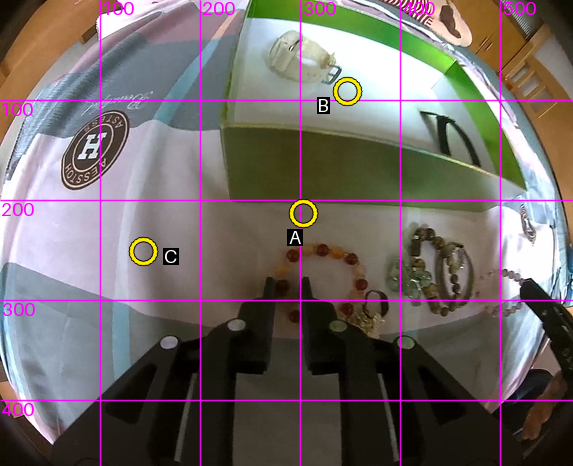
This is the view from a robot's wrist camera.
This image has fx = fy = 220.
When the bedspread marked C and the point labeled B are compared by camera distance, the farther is the point labeled B.
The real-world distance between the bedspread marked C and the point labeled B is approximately 22.3 centimeters.
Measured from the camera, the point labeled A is 14.2 centimeters away.
